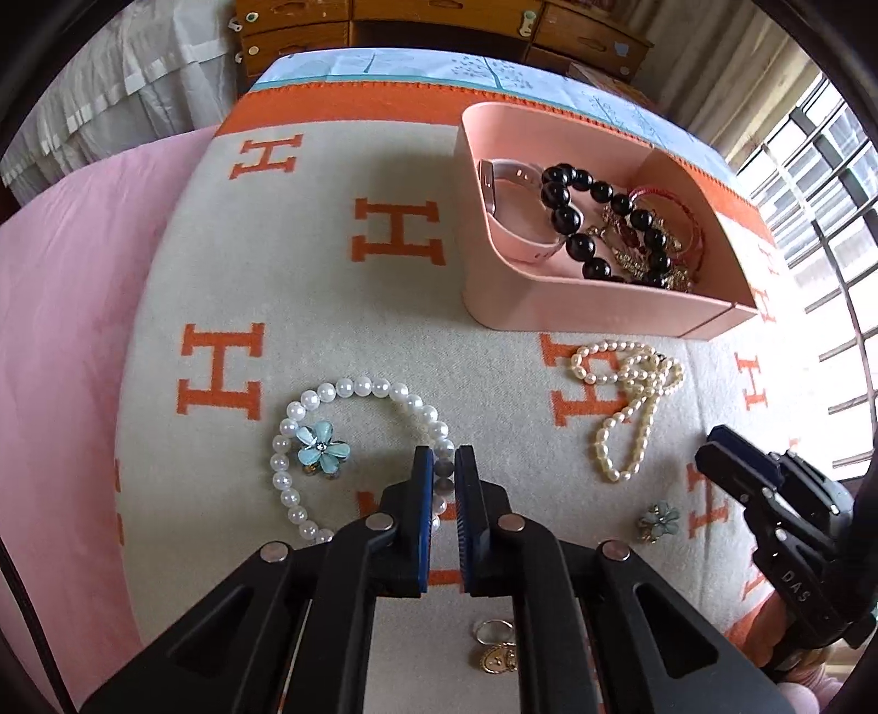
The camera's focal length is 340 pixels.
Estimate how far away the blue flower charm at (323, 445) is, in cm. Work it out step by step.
Real size ≈ 2.1 cm
Edges: (321, 421), (326, 474)
Size in the image = √((326 − 321)² + (474 − 421)²) = 53 px
Distance = focal length × real size ÷ size in the image = 340 × 2.1 ÷ 53 = 13.5 cm
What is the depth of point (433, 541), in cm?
12.2
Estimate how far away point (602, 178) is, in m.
0.18
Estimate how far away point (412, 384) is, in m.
0.14
